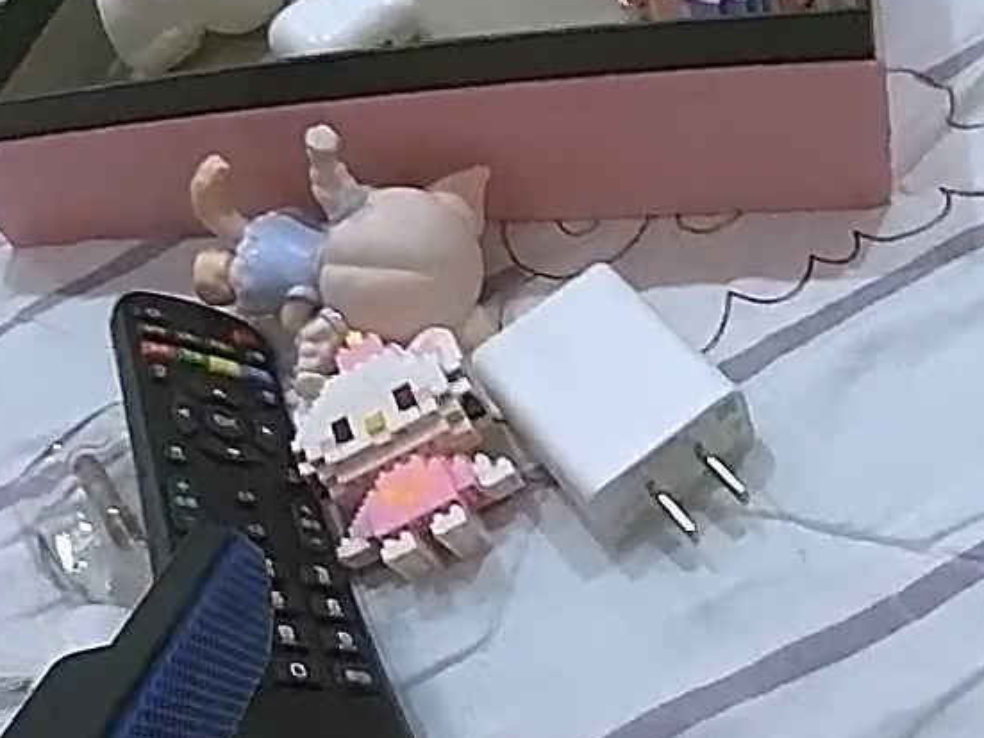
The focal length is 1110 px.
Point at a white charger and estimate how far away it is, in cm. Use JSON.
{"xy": [604, 392], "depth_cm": 22.6}
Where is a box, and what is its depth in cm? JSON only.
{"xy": [593, 109], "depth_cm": 25.7}
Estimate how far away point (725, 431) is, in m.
0.226
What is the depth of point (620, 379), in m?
0.227
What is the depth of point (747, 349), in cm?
24.8
